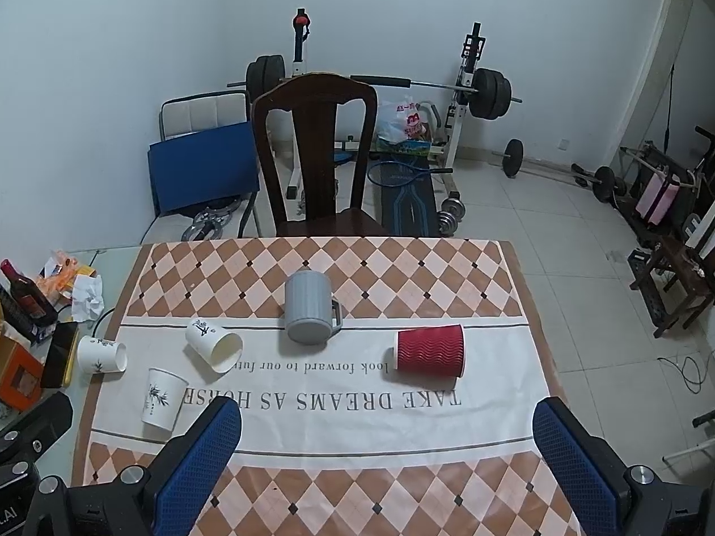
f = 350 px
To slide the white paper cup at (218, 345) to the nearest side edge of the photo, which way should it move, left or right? Left
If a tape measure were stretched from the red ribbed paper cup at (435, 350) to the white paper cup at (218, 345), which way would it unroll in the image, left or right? Left
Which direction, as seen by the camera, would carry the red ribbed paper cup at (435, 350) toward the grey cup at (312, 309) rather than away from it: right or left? Left
